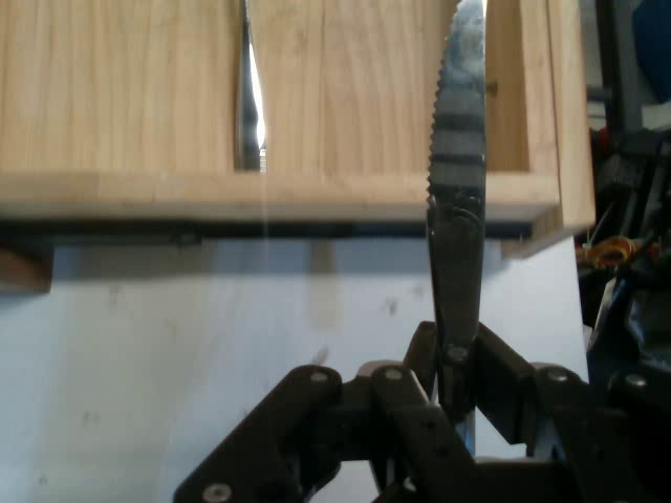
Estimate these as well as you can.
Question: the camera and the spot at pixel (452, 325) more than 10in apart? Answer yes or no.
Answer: No.

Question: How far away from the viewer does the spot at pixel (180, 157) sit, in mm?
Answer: 405mm.

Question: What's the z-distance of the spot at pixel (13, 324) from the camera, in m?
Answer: 0.406m.

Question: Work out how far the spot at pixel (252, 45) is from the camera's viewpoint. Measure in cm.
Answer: 42.0cm.

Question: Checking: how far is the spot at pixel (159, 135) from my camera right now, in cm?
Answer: 40.6cm.

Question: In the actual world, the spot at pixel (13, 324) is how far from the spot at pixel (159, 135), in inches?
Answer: 6.0in.

